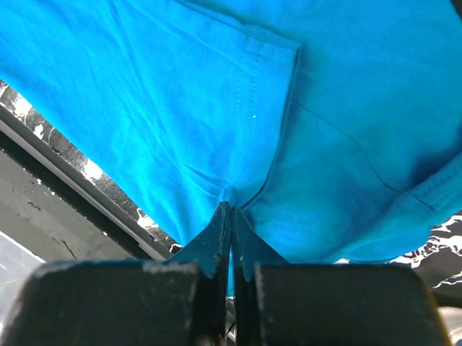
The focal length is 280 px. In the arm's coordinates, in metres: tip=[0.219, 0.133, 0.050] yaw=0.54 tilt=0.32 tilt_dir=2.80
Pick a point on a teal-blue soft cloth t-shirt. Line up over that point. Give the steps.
Teal-blue soft cloth t-shirt: at (310, 113)
Going straight down, the gripper lands at: (238, 188)
Error right in the image ≈ 0.035 m
Error up in the image ≈ 0.047 m
Image right, in the arm's axes = (cos(yaw), sin(yaw)) = (cos(0.54), sin(0.54)) = (0.858, 0.514)
Image up, in the arm's axes = (-sin(yaw), cos(yaw)) = (-0.514, 0.858)
Move = error right * image right + error up * image up = 0.035 * (0.858, 0.514) + 0.047 * (-0.514, 0.858) = (0.006, 0.058) m
Goal = tip + move = (0.219, 0.133) + (0.006, 0.058) = (0.225, 0.191) m
Length of the move = sqrt(0.006^2 + 0.058^2) = 0.058 m
Lined up before moving (within 0.02 m)? 0.058 >= 0.02, so no
